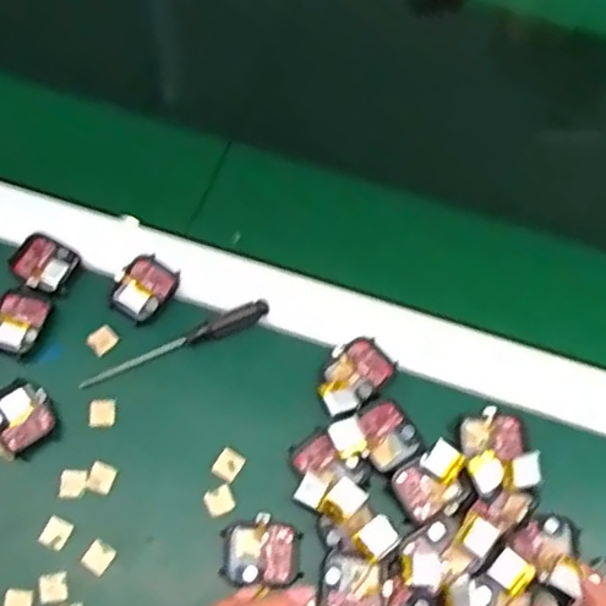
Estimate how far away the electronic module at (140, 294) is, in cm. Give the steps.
Edges: (162, 262), (125, 315)
Physical size across the line of sight: about 4.4 cm
Size in the image = sqrt((162 - 125)^2 + (315 - 262)^2) = 65 px
Focal length: about 770 px
Distance from the camera = focal length * physical size / size in the image = 770 * 4.4 / 65 = 52.1 cm
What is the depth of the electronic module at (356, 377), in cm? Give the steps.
Edges: (320, 400), (380, 349)
Physical size across the line of sight: about 5.1 cm
Size in the image = sqrt((380 - 320)^2 + (400 - 349)^2) = 79 px
Distance from the camera = focal length * physical size / size in the image = 770 * 5.1 / 79 = 49.7 cm
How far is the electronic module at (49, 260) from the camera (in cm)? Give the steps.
Edges: (17, 249), (68, 282)
Physical size across the line of sight: about 4.2 cm
Size in the image = sqrt((68 - 17)^2 + (282 - 249)^2) = 61 px
Distance from the camera = focal length * physical size / size in the image = 770 * 4.2 / 61 = 53.0 cm
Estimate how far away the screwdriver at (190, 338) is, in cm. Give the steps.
Edges: (79, 386), (268, 305)
Physical size across the line of sight: about 13.6 cm
Size in the image = sqrt((268 - 79)^2 + (386 - 305)^2) = 206 px
Distance from the camera = focal length * physical size / size in the image = 770 * 13.6 / 206 = 50.8 cm
